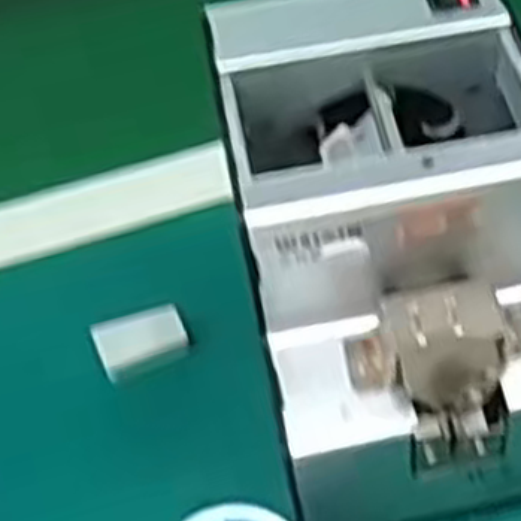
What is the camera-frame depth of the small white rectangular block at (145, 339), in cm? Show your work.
Edges: (97, 356), (183, 322)
Actual size parallel to the image plane ≈ 4.3 cm
Size in pixels = √((183 - 97)² + (356 - 322)²) = 92 px
Focal length ≈ 1120 px
Distance from the camera = focal length × actual size / size in pixels = 1120 × 4.3 / 92 = 52.3 cm
